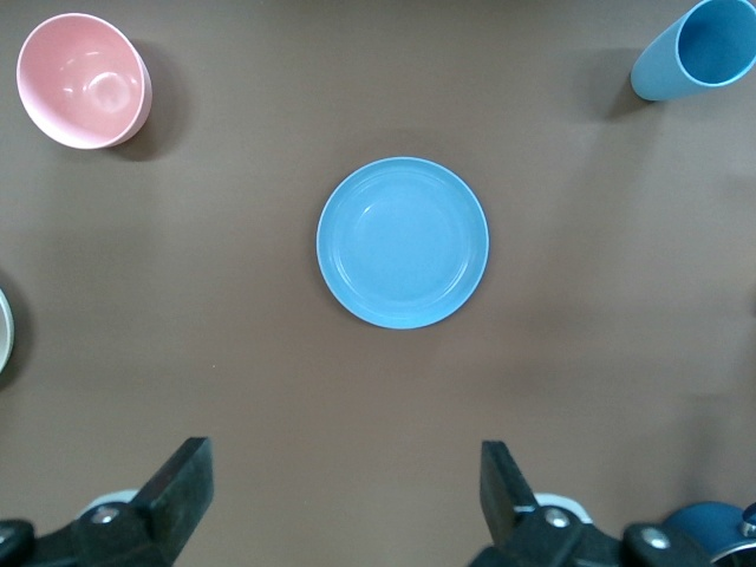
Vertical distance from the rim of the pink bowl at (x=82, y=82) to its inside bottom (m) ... 0.040 meters
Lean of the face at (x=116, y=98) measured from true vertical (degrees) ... 85°
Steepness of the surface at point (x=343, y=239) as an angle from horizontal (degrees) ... 10°
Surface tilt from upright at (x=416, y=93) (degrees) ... 90°
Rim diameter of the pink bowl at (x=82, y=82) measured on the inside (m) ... 0.131 meters
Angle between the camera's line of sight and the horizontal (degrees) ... 82°
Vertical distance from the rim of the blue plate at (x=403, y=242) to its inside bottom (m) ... 0.012 meters
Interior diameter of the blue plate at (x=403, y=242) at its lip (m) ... 0.188 meters
